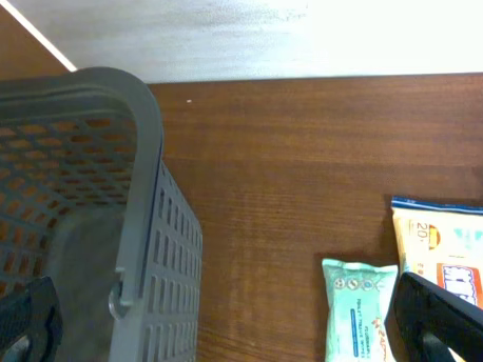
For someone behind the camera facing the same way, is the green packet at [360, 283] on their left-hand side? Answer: no
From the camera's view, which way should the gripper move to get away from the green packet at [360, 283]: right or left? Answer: left
